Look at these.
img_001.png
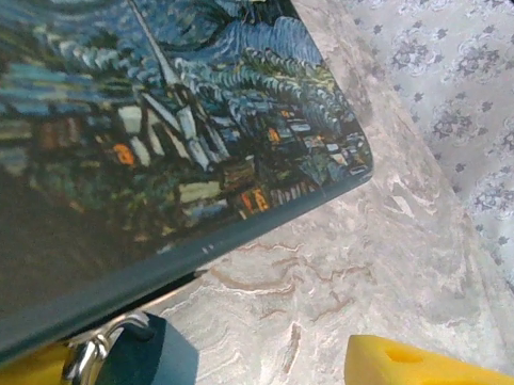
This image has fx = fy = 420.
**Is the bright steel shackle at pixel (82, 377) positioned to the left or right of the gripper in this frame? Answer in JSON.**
{"answer": "left"}

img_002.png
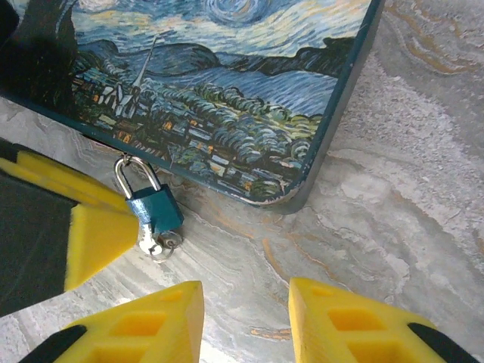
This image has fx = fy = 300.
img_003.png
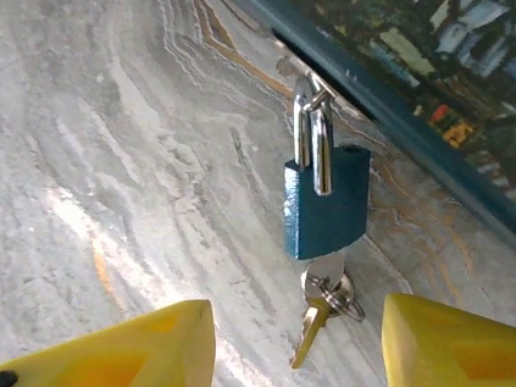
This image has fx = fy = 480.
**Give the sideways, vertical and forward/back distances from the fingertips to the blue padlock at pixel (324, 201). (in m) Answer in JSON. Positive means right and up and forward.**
{"right_m": 0.007, "up_m": 0.009, "forward_m": 0.030}

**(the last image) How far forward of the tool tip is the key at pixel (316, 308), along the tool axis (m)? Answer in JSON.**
{"answer_m": 0.035}

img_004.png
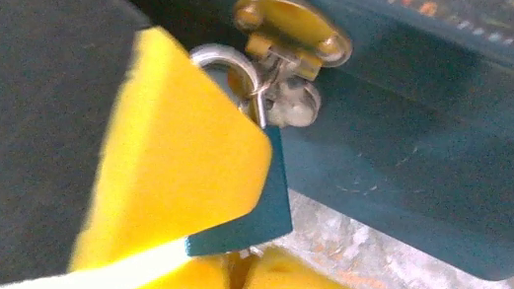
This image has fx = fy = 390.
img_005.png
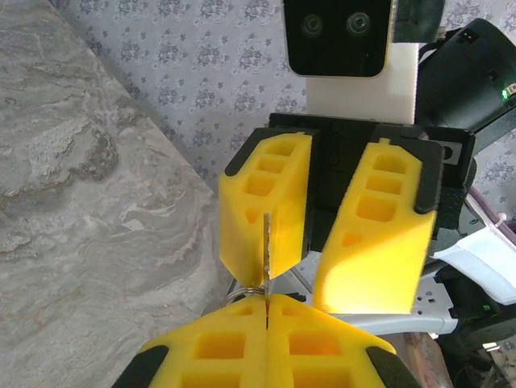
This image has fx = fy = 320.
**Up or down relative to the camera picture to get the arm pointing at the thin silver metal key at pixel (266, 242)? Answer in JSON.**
{"answer": "up"}

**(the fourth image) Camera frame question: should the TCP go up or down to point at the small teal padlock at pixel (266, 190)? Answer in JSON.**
{"answer": "up"}

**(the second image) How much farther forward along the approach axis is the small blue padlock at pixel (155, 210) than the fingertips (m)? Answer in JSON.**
{"answer_m": 0.072}

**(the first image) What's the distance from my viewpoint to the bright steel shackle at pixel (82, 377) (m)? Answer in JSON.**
{"answer_m": 0.074}

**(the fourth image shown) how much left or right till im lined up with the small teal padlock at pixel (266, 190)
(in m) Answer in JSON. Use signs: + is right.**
{"right_m": 0.006}

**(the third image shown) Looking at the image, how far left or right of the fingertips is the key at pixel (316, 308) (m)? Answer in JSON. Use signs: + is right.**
{"right_m": 0.006}

